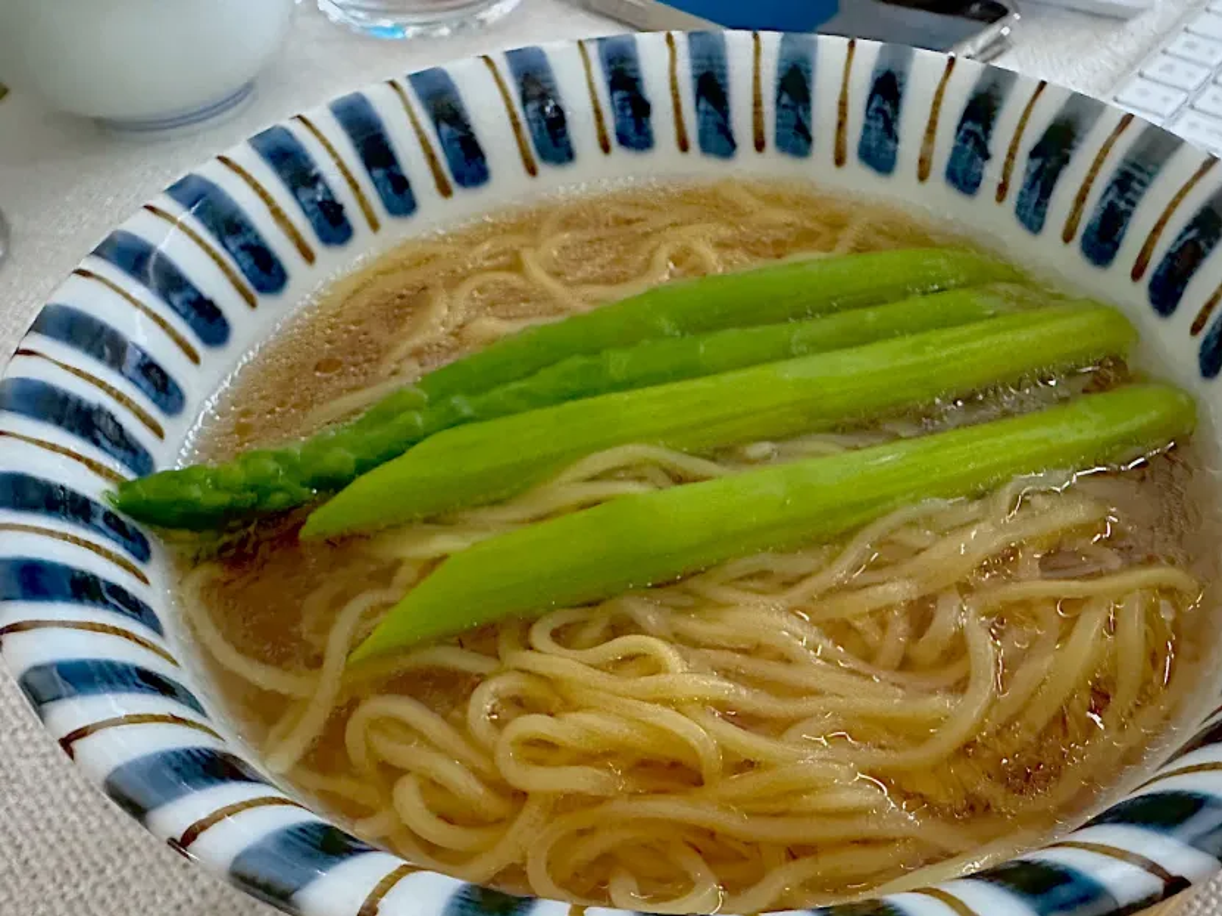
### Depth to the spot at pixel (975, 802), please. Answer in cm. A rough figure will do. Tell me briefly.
From where the picture was taken, the spot at pixel (975, 802) is about 24 centimetres away.

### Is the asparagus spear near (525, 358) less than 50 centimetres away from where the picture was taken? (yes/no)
yes

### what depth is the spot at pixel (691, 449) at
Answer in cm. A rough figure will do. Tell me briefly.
From where the picture was taken, the spot at pixel (691, 449) is about 27 centimetres away.

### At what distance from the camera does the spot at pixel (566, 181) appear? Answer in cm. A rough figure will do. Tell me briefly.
The camera is separated from the spot at pixel (566, 181) by 32 centimetres.

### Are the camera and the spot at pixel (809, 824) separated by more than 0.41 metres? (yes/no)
no

